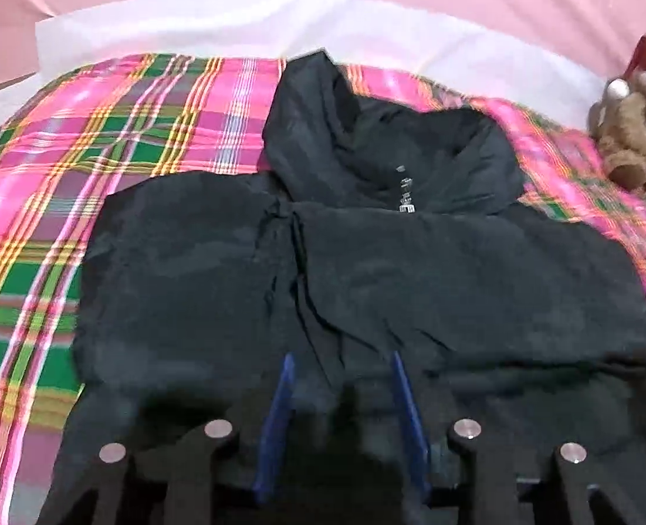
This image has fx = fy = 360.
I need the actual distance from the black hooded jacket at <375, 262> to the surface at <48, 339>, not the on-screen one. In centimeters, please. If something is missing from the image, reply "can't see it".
23.4 cm
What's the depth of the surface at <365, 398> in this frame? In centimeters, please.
17.7 cm
